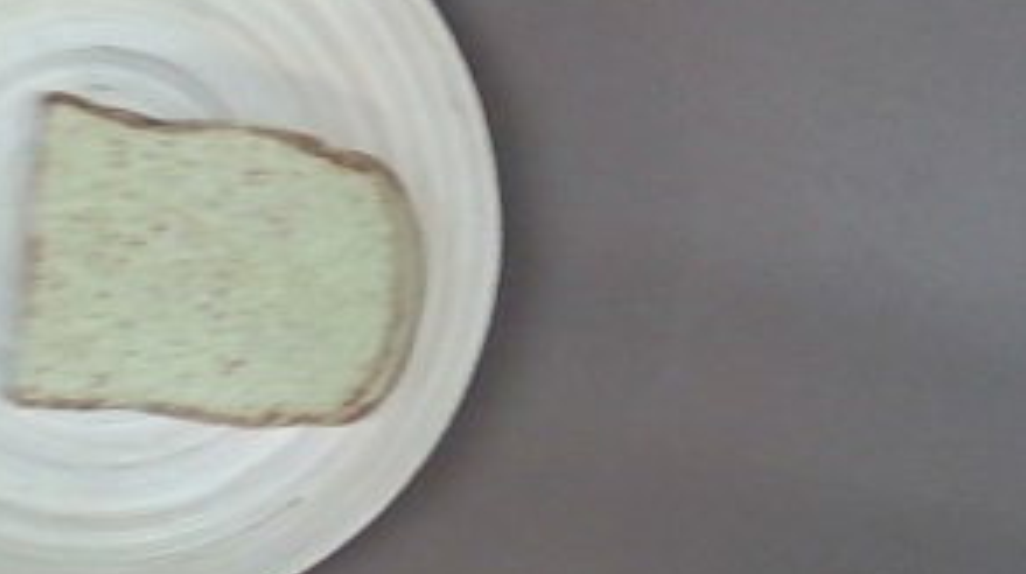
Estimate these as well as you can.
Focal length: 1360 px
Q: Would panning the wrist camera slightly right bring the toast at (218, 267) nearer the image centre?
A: No
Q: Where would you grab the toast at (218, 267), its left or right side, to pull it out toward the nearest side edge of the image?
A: Left
